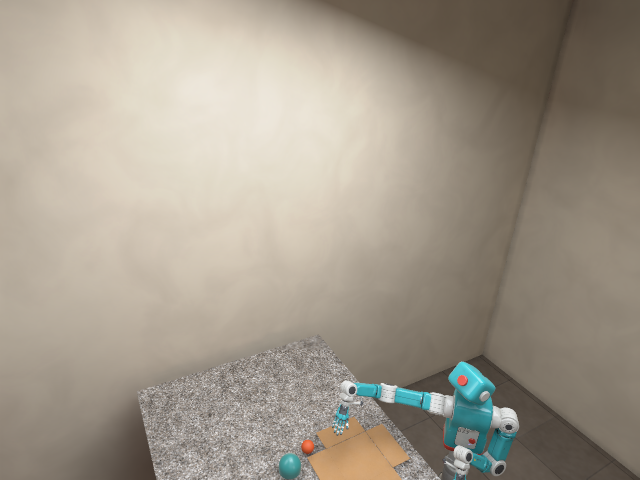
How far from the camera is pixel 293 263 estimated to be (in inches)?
102.50

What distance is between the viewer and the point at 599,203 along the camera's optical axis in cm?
292.2

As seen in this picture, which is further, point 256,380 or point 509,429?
point 256,380

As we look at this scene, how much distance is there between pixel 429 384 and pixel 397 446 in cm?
179.9

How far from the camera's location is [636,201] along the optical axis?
272.2 cm

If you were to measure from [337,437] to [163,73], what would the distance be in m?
1.83

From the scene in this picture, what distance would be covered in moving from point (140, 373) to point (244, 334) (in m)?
0.60

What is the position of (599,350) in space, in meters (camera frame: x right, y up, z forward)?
(1.987, -0.786, 3.104)

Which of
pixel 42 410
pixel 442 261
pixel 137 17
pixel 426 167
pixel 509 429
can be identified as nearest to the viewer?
pixel 137 17

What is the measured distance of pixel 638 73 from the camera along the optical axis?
8.494ft

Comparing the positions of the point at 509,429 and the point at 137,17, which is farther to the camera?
the point at 509,429

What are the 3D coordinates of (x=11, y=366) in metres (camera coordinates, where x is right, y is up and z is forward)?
(-1.446, -0.593, 2.046)

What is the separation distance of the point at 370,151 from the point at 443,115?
55.8 cm

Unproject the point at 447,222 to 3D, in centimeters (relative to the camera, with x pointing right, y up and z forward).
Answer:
(91.2, 12.5, 312.4)

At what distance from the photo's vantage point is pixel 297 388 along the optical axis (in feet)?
7.79

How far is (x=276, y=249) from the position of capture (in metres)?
2.50

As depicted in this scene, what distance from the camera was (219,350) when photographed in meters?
2.60

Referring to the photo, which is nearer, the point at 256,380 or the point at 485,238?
the point at 256,380

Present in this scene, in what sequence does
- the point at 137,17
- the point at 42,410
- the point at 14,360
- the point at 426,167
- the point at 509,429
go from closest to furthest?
1. the point at 137,17
2. the point at 509,429
3. the point at 14,360
4. the point at 42,410
5. the point at 426,167

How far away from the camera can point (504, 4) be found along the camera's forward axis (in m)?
2.58

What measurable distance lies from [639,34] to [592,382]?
233.7 cm

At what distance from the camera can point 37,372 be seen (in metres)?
2.12

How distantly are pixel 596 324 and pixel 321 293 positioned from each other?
1.98 metres
